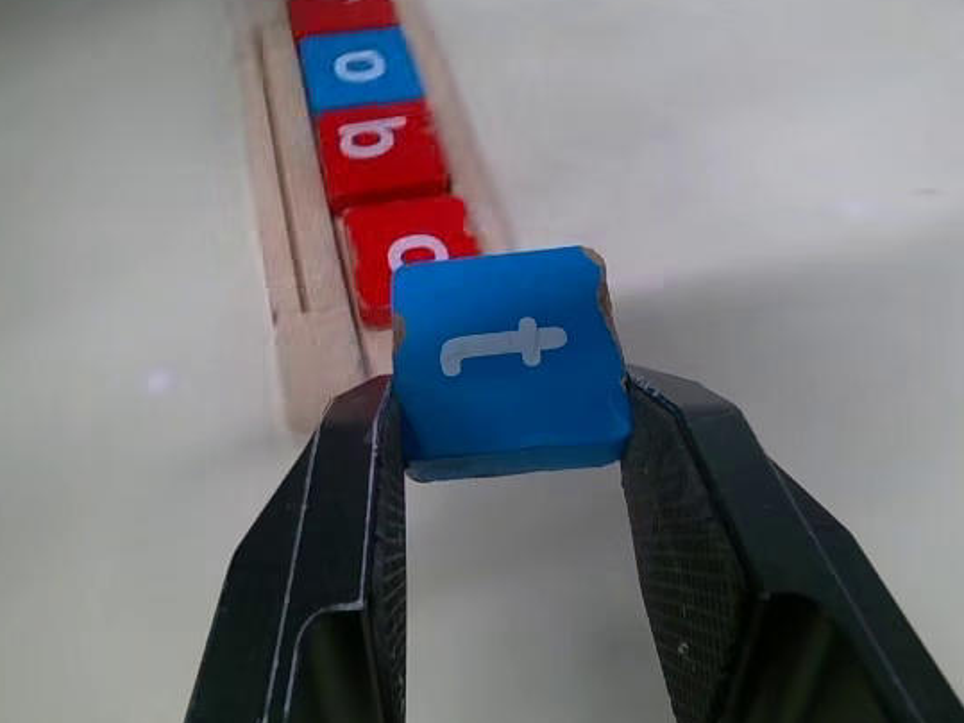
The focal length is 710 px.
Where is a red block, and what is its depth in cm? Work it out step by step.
Position in the image: (392, 235)
Opposite edges: (352, 270), (477, 248)
Apparent span = √((477 - 352)² + (270 - 248)²) = 127 px
True span ≈ 3.2 cm
Depth = focal length · true span / apparent span = 710 · 3.2 / 127 = 17.9 cm
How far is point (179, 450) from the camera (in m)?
0.155
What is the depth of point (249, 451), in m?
0.154
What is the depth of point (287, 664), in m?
0.058
